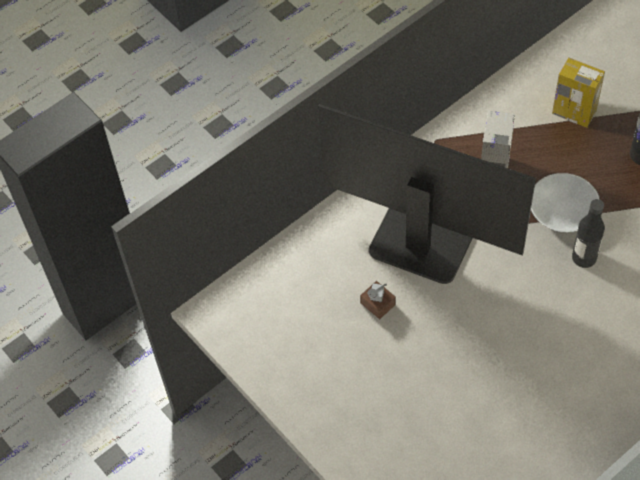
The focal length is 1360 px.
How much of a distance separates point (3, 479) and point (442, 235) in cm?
152.8

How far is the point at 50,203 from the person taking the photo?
139.02 inches

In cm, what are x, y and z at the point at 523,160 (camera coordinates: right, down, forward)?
(50.9, -19.9, 339.2)

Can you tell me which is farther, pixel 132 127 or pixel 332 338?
pixel 132 127

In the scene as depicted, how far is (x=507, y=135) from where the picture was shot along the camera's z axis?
320.8 cm

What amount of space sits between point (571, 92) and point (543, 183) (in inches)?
9.53

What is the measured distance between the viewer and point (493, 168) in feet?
9.45

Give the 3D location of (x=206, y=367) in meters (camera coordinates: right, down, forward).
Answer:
(-0.326, 0.366, 3.900)

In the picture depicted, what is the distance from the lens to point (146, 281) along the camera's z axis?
3345 millimetres

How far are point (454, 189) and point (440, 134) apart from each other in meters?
0.46

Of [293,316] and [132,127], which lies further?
[132,127]

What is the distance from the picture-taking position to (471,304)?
318.7cm

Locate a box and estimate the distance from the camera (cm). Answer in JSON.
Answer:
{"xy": [578, 92], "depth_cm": 334.2}

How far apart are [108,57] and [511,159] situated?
1.83 metres

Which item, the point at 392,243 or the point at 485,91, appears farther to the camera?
the point at 485,91

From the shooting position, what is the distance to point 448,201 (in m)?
3.06

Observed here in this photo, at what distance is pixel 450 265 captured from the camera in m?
3.23

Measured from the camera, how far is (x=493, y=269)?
10.609ft

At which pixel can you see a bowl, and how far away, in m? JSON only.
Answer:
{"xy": [562, 201], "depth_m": 3.320}
